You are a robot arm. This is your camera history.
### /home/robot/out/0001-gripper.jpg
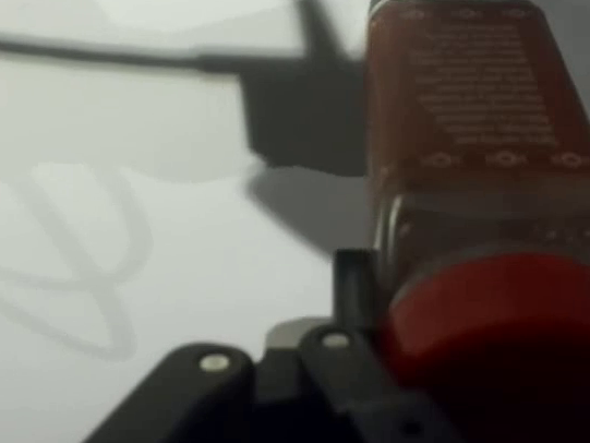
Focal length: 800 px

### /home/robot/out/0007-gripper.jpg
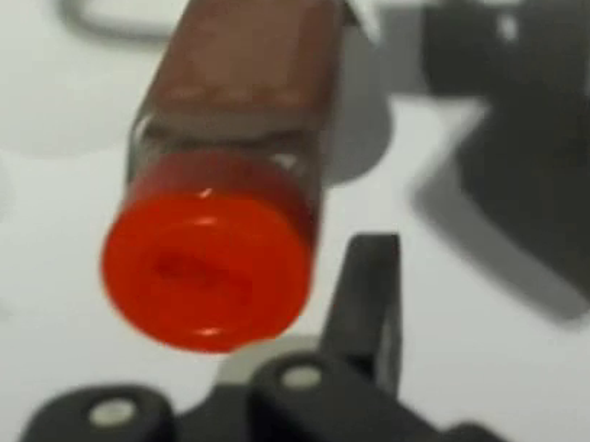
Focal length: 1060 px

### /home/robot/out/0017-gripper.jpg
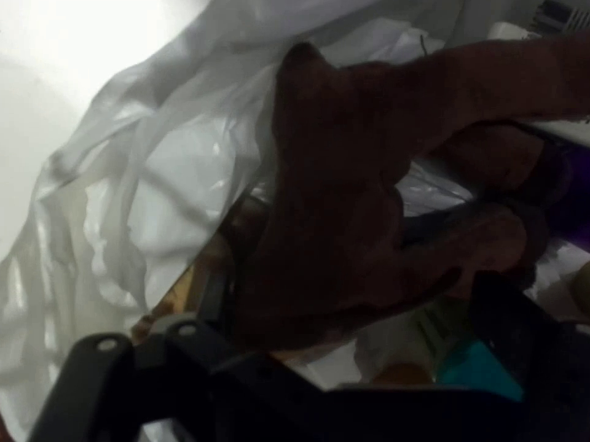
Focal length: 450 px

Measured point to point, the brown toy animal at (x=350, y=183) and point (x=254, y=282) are 5.0 centimetres apart.
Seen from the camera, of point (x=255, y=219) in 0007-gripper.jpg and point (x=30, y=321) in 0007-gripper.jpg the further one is point (x=30, y=321) in 0007-gripper.jpg.
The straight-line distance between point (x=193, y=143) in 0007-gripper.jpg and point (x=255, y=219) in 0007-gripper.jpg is 2.7 centimetres.
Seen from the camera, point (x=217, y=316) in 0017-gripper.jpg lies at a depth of 12.4 centimetres.
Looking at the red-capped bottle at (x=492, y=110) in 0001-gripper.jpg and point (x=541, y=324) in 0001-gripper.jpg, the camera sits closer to point (x=541, y=324) in 0001-gripper.jpg.
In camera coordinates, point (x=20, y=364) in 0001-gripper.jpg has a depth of 31.2 centimetres.
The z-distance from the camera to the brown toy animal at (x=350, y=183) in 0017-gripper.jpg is 15.1 centimetres.
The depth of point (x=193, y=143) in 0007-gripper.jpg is 23.8 centimetres.
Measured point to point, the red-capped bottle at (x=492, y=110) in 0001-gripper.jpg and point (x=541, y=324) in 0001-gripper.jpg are 5.0 centimetres apart.
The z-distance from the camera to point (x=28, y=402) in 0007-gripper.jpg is 41.6 centimetres.
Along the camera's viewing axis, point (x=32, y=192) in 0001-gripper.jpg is 24.9 centimetres out.
